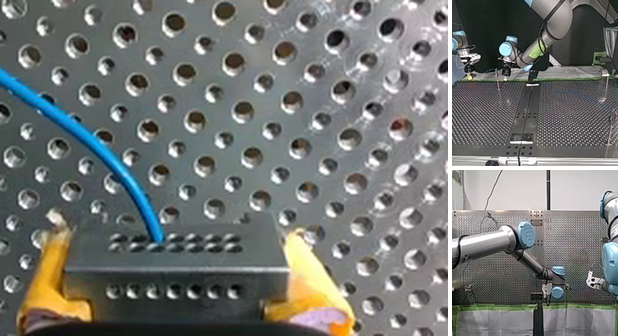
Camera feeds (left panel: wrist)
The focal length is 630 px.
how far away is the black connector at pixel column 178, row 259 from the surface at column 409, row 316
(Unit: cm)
roughly 20.8 centimetres
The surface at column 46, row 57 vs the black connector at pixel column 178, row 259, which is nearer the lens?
Going with the black connector at pixel column 178, row 259.
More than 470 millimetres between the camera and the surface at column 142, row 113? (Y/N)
N
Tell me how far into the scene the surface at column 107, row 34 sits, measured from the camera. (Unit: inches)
About 9.7 inches from the camera.
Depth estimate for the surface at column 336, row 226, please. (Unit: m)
0.277 metres, roughly.
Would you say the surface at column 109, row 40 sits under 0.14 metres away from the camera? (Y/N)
N
